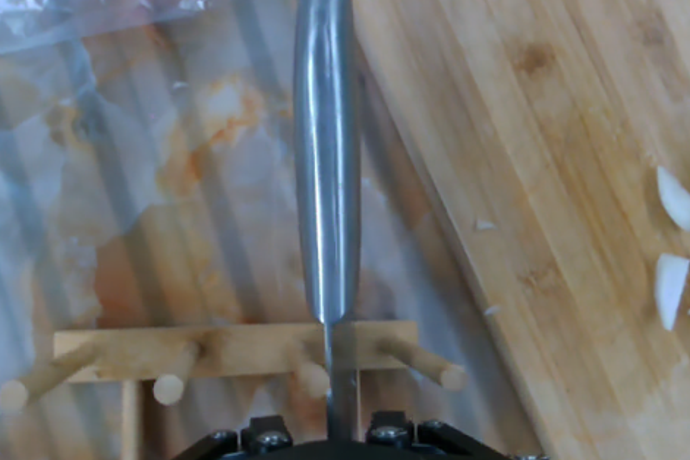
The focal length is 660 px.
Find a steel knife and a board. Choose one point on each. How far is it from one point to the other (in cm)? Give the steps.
Steel knife: at (328, 169), depth ≈ 21.7 cm
Board: at (564, 153), depth ≈ 31.2 cm
Offset in the image plane ≈ 11.2 cm
Depth offset = 31.2 - 21.7 = 9.5 cm
Total distance = √(offset in the image plane² + depth offset²) = √(11.2² + 9.5²) = 14.7 cm
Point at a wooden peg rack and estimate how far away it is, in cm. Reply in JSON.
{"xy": [227, 350], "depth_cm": 28.9}
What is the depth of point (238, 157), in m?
0.308
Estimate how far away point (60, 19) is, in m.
0.297
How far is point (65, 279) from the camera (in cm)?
29.6
